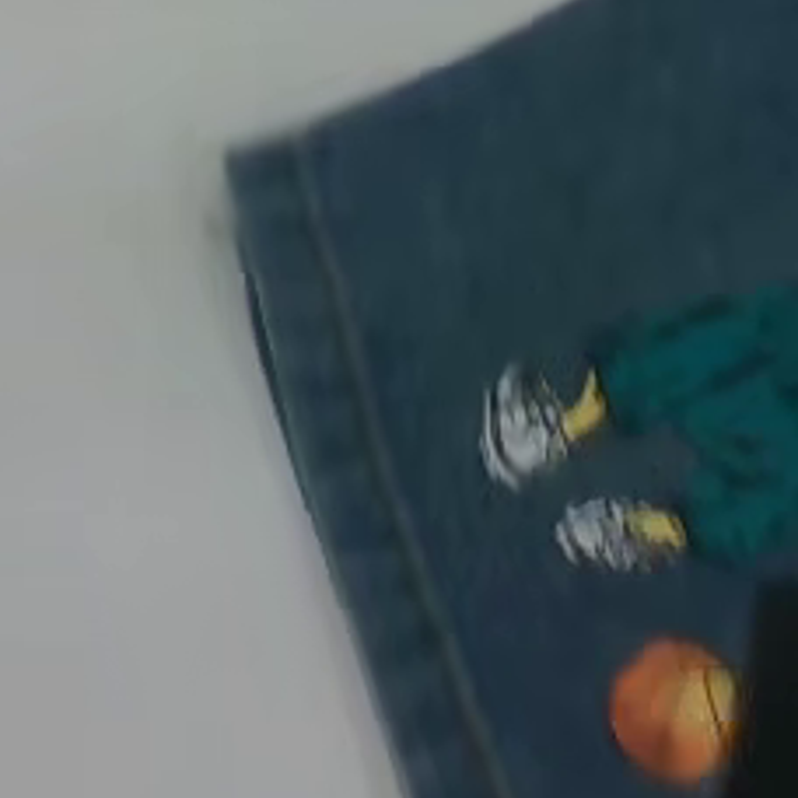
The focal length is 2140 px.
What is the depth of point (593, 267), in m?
0.451
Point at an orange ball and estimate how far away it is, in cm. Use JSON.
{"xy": [666, 698], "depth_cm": 42.0}
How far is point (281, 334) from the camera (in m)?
0.453
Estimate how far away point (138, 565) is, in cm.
44.0
